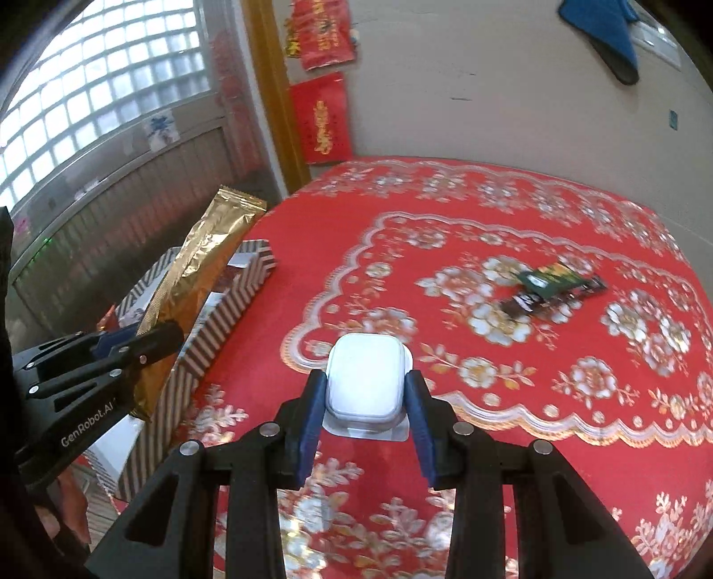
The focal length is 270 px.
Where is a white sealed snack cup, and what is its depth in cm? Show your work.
Location: (363, 379)
Edge pixels: (365, 439), (371, 333)
Size in pixels = √((371 - 365)² + (439 - 333)²) = 106 px
Real size ≈ 5.0 cm
Distance = focal length × real size / size in pixels = 270 × 5.0 / 106 = 12.7 cm
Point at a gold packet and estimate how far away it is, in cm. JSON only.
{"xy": [200, 271], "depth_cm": 15.7}
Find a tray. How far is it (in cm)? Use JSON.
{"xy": [214, 334], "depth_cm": 23.9}
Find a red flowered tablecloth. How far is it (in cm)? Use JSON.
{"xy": [445, 214], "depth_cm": 37.1}
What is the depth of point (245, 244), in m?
0.32
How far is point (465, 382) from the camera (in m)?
0.19
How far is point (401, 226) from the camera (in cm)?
36.0
